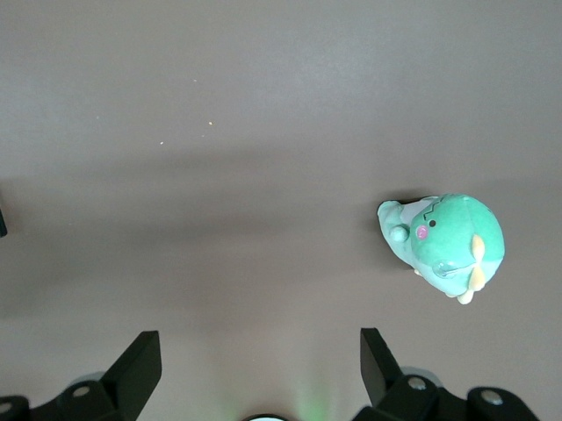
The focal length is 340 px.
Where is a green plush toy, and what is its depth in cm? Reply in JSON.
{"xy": [448, 236], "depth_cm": 38.5}
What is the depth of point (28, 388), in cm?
64.1
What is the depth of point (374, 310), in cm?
60.2
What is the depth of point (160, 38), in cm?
47.1
